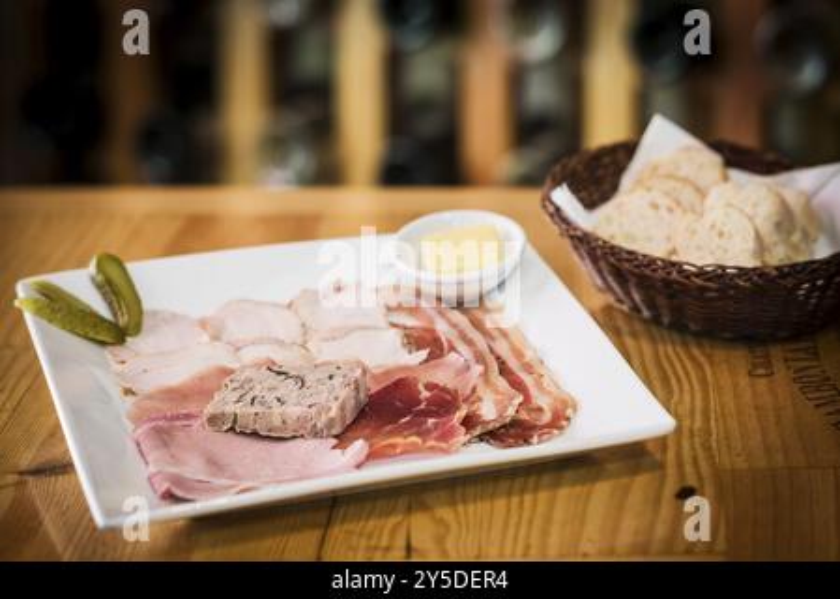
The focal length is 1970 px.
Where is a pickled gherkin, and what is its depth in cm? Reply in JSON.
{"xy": [73, 319], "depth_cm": 100.7}
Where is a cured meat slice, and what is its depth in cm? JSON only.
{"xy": [232, 459], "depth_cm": 89.2}
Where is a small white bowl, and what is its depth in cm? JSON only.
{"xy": [466, 279], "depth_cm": 103.2}
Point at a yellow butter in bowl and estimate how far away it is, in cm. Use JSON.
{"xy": [461, 249], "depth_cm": 105.6}
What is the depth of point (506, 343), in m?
0.998
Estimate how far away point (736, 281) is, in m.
0.964
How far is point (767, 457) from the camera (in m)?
0.931
